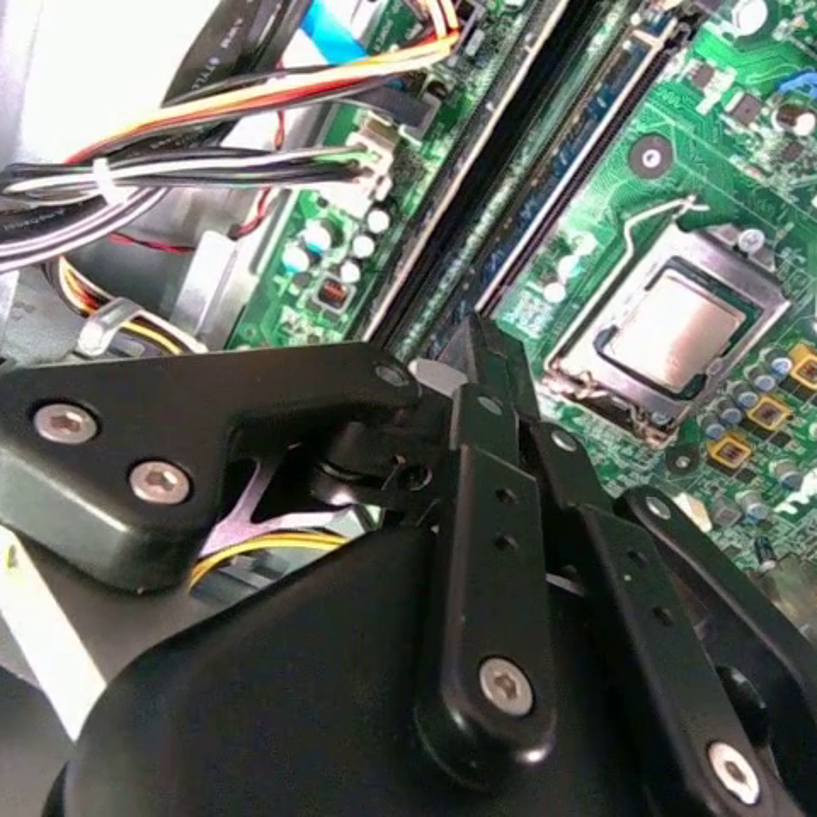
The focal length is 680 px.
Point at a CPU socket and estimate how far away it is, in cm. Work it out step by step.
Location: (662, 336)
Edges: (594, 411), (738, 249)
Span in the image = √((738 − 594)² + (411 − 249)²) = 217 px
Real span ≈ 6.6 cm
Distance = focal length × real span / span in the image = 680 × 6.6 / 217 = 20.7 cm
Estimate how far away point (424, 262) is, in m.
0.198
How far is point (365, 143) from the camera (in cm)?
16.5
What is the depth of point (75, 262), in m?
0.230
